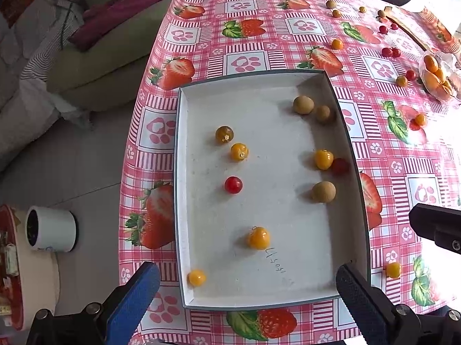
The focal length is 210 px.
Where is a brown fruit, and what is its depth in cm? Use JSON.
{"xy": [324, 192], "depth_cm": 22.5}
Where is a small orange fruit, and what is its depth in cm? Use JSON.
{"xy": [337, 45], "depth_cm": 28.1}
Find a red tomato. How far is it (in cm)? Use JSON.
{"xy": [232, 184], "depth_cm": 24.1}
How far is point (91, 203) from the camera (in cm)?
91.1
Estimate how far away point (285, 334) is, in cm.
22.0
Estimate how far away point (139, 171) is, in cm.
25.3
